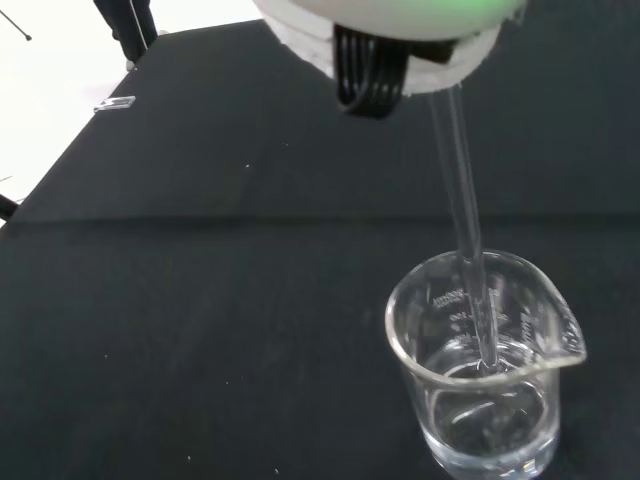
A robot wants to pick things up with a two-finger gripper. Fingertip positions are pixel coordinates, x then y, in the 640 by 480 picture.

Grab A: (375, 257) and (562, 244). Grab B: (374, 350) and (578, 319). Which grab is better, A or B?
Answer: B

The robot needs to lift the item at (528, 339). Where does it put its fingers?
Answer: [[376, 362], [595, 341]]

